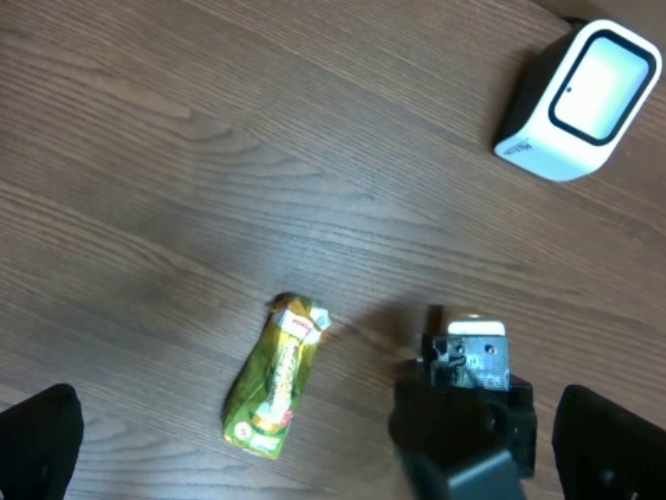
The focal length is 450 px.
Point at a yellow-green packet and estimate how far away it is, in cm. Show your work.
Location: (269, 388)
Edge pixels: (244, 449), (303, 298)
Size in the image = sqrt((303 - 244)^2 + (449 - 298)^2) = 162 px
Physical size: about 13.8 cm
Depth = focal length * physical size / size in the image = 450 * 13.8 / 162 = 38.3 cm
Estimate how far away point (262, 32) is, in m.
0.412
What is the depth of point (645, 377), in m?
0.503
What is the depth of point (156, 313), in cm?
40.3
